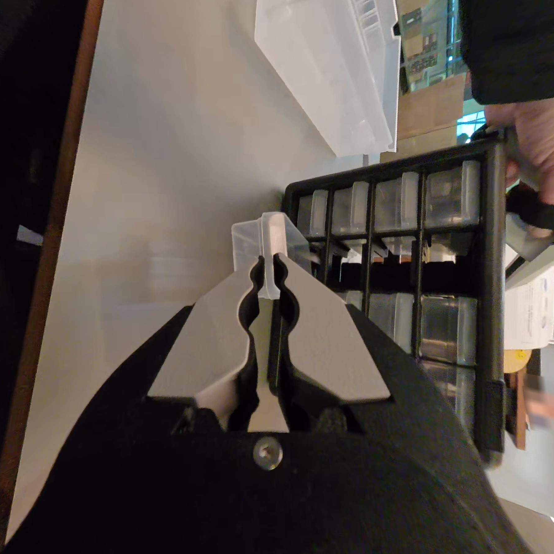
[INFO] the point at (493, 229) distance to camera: 20.6 cm
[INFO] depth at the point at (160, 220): 18.3 cm
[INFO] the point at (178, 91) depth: 19.5 cm
